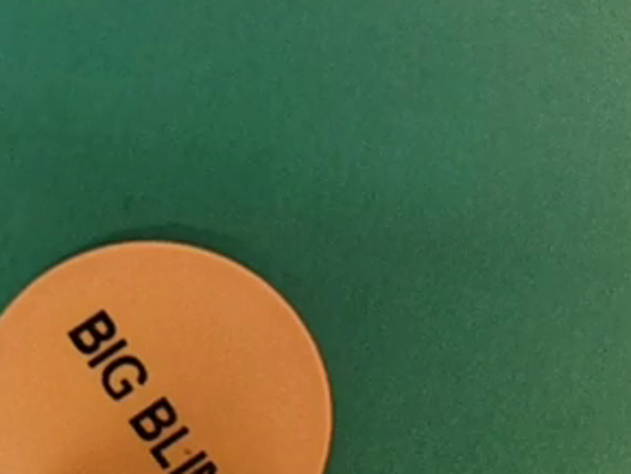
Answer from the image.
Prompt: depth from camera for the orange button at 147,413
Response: 9.3 cm.

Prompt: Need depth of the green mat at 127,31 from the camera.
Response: 10.2 cm.

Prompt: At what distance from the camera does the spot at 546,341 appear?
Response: 11.4 cm.

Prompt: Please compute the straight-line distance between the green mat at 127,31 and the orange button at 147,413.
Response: 5.3 cm.

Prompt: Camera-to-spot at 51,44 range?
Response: 9.9 cm.

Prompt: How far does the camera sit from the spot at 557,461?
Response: 11.3 cm.

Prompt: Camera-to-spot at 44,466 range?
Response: 9.0 cm.

